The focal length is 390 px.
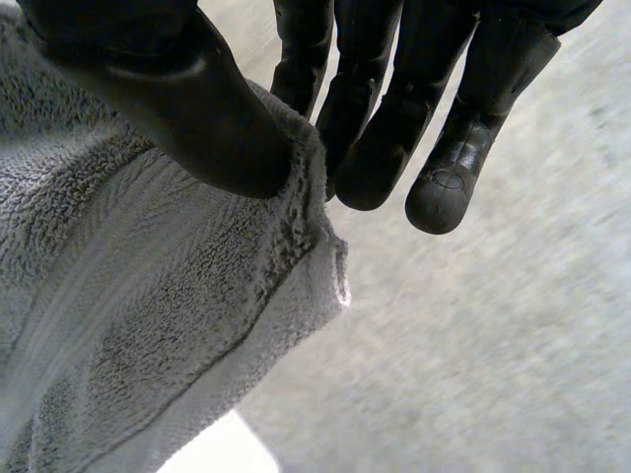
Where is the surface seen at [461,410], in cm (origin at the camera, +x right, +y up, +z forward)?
(27.3, -32.4, 70.4)

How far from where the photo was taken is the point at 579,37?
2.003ft

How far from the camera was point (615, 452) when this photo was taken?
67.3 centimetres

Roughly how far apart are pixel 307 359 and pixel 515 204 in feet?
1.512

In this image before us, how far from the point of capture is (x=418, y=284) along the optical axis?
2.267 ft

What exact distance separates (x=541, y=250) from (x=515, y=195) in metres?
0.104

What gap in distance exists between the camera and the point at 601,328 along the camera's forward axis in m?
0.649

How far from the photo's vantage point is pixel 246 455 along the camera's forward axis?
713mm

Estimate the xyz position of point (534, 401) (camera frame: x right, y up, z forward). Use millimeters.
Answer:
(395, -299, 682)

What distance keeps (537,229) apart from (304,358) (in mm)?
471

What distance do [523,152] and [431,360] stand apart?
1.288ft

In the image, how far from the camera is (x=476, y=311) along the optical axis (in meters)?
0.679

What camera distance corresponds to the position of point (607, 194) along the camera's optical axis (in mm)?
623

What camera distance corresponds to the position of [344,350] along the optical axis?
72.4 centimetres

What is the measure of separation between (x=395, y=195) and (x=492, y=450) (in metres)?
0.499

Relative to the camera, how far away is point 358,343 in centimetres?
71.9

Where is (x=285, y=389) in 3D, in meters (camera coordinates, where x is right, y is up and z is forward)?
(-0.051, -0.303, 0.749)

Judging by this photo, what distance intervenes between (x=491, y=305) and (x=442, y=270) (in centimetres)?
10.4
